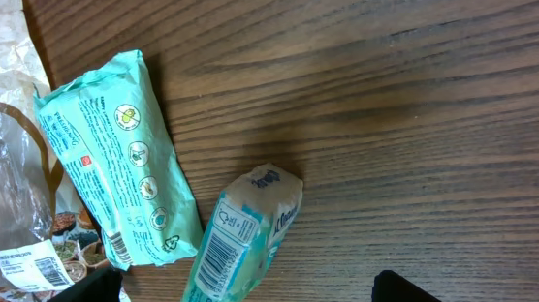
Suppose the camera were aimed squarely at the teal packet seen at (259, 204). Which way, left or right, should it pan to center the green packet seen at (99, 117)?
Left
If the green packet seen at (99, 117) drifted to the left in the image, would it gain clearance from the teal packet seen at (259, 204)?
Yes
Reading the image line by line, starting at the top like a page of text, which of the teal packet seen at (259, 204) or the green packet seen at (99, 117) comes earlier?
The green packet
